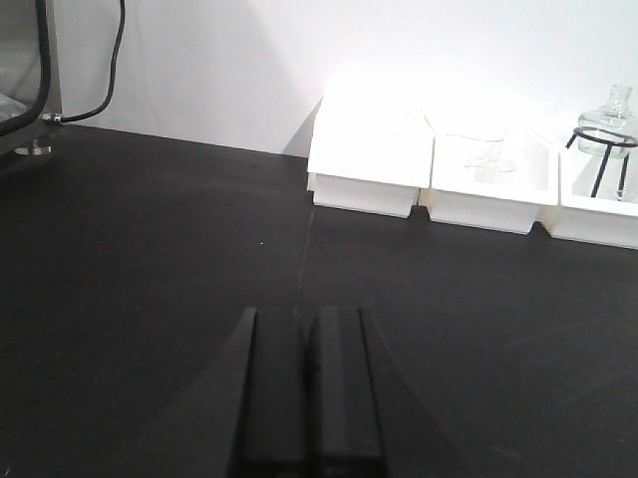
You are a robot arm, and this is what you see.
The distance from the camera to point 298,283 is forty-eight centimetres.
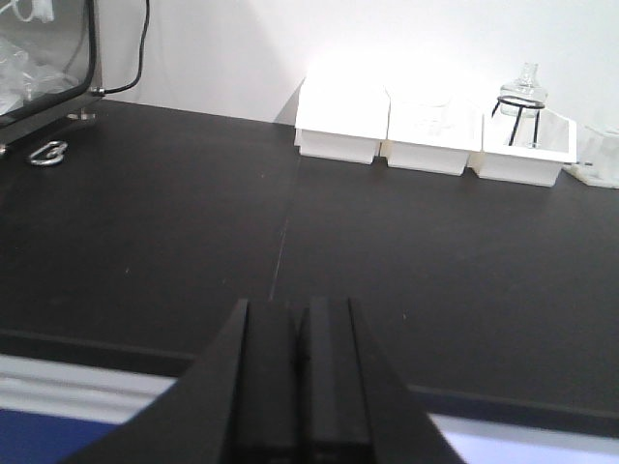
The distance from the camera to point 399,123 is eighty-three centimetres.
